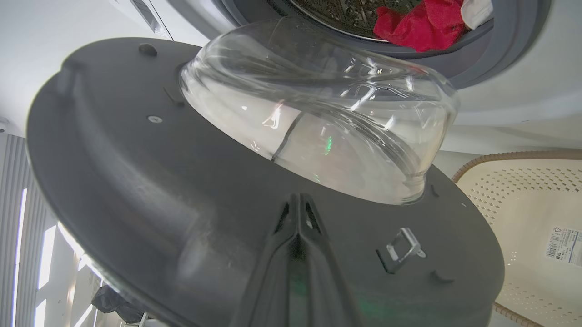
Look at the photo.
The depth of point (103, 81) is 14 cm.
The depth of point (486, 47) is 23 cm.
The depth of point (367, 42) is 34 cm.
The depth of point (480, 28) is 24 cm.
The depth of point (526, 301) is 33 cm.
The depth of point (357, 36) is 34 cm.
